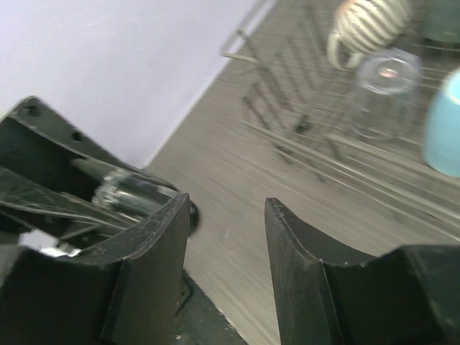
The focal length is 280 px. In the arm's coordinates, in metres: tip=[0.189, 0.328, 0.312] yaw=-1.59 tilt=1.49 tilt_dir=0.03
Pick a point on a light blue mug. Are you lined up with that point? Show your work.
Light blue mug: pixel (441, 146)
Where the gripper would land, going straight down: (345, 298)
Gap right in the image ≈ 0.147 m
Gap up in the image ≈ 0.121 m
Image right, in the arm's axes = (cos(yaw), sin(yaw)) = (cos(-1.59), sin(-1.59)) = (-0.019, -1.000)
Image up, in the arm's axes = (-sin(yaw), cos(yaw)) = (1.000, -0.019)
Move = gap right · image right + gap up · image up = 0.147 · (-0.019, -1.000) + 0.121 · (1.000, -0.019) = (0.118, -0.149) m
New position = tip + move = (0.189, 0.328) + (0.118, -0.149) = (0.307, 0.179) m
Distance to move = √(0.118² + (-0.149)²) = 0.190 m
Lined up (within 0.02 m)? 0.190 ≥ 0.02, so no
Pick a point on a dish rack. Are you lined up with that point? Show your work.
Dish rack: pixel (297, 98)
Where the gripper would land, going straight down: (345, 298)
Gap right in the image ≈ -0.007 m
Gap up in the image ≈ 0.359 m
Image right, in the arm's axes = (cos(yaw), sin(yaw)) = (cos(-1.59), sin(-1.59)) = (-0.019, -1.000)
Image up, in the arm's axes = (-sin(yaw), cos(yaw)) = (1.000, -0.019)
Move = gap right · image right + gap up · image up = -0.007 · (-0.019, -1.000) + 0.359 · (1.000, -0.019) = (0.359, 0.000) m
New position = tip + move = (0.189, 0.328) + (0.359, 0.000) = (0.548, 0.328) m
Distance to move = √(0.359² + 0.000²) = 0.359 m
Lined up (within 0.02 m)? 0.359 ≥ 0.02, so no
